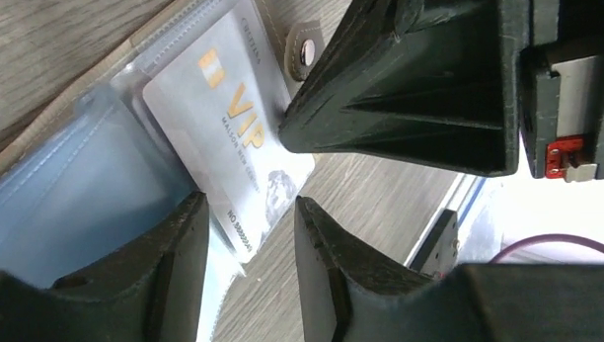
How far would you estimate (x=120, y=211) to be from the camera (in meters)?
0.122

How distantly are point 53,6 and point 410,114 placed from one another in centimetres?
10.3

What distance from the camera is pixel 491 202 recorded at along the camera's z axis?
0.552 meters

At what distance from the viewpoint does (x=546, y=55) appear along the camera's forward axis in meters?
0.091

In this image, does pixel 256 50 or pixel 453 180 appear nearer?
pixel 256 50

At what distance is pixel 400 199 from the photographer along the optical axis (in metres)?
0.320

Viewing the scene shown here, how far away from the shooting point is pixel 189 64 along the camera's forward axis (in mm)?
133

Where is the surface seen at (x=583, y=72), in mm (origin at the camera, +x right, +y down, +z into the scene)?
(57, -20, 91)

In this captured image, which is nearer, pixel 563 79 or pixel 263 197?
pixel 563 79

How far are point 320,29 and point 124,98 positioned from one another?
0.104 metres

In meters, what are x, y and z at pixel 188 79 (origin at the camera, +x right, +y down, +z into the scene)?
(-0.037, -0.029, 0.133)

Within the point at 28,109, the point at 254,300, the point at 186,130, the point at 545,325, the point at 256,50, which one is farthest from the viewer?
the point at 254,300

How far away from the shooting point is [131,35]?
119 mm

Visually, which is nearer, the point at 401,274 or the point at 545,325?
the point at 545,325

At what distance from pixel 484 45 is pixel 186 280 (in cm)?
9.3

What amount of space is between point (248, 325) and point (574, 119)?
15.7cm

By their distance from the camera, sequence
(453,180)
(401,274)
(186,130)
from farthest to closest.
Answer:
(453,180) > (186,130) > (401,274)

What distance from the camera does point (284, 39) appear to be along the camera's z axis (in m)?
0.175

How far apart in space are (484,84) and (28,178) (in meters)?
0.124

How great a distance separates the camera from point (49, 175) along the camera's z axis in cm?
10.5

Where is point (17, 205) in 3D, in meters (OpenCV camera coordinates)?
(-0.072, 0.009, 0.100)

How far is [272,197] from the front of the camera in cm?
17.1

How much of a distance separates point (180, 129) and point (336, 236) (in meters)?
0.062
